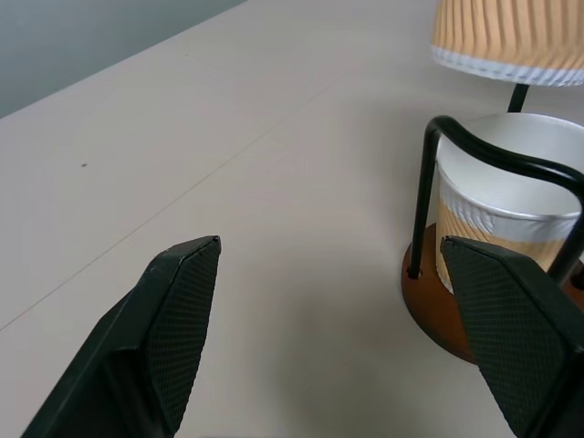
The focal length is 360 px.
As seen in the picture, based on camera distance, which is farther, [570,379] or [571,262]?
[571,262]

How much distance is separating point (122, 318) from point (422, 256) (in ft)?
0.674

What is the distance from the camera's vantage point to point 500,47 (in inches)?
5.07

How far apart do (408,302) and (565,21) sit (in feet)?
0.506

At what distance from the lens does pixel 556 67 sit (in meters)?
0.124

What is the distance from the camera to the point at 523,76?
5.12 inches

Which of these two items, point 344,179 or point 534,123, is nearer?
point 534,123

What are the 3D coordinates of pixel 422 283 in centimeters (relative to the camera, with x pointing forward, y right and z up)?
(22.1, 8.0, -3.9)

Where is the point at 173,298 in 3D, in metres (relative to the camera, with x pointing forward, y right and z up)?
(0.069, -0.023, -0.015)

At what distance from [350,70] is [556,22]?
1.158 feet

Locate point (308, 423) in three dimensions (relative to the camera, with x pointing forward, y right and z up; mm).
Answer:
(178, 8, -102)

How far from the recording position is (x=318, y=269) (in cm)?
24.7

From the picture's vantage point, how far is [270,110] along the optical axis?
40.8cm

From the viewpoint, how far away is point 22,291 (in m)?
0.277

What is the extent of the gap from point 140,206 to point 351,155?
0.198 m

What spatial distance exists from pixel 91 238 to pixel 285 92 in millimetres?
269

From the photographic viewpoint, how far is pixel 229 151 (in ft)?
1.197

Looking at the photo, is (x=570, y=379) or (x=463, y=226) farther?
(x=463, y=226)

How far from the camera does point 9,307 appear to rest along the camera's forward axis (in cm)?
26.8

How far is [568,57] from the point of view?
0.122 m

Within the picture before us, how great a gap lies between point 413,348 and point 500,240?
0.275ft

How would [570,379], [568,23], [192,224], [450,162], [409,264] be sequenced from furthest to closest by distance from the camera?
1. [192,224]
2. [409,264]
3. [450,162]
4. [568,23]
5. [570,379]

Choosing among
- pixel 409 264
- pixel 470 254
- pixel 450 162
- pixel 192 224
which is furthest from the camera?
pixel 192 224
